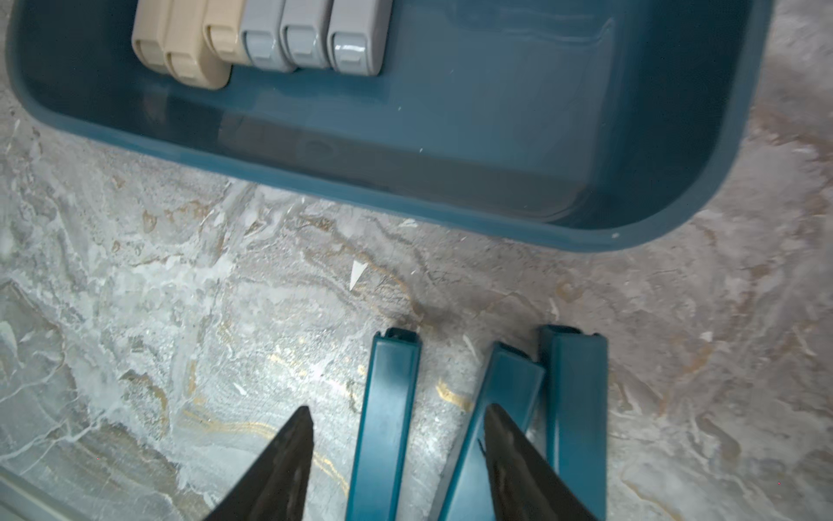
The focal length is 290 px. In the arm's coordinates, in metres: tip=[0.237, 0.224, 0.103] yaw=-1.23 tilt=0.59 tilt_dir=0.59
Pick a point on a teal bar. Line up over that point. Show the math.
Teal bar: pixel (395, 353)
Going straight down, the gripper lands at: (421, 371)
Error right in the image ≈ -0.014 m
Error up in the image ≈ 0.009 m
Image right, in the arm's axes = (cos(yaw), sin(yaw)) = (cos(-1.23), sin(-1.23)) = (0.334, -0.942)
Image up, in the arm's axes = (-sin(yaw), cos(yaw)) = (0.942, 0.334)
Move = error right × image right + error up × image up = -0.014 × (0.334, -0.942) + 0.009 × (0.942, 0.334) = (0.004, 0.016) m
Goal = tip + move = (0.237, 0.224) + (0.004, 0.016) = (0.241, 0.240) m
Length of the move = √(0.004² + 0.016²) = 0.016 m
Lined up already (within 0.02 m)? 0.016 < 0.02, so yes
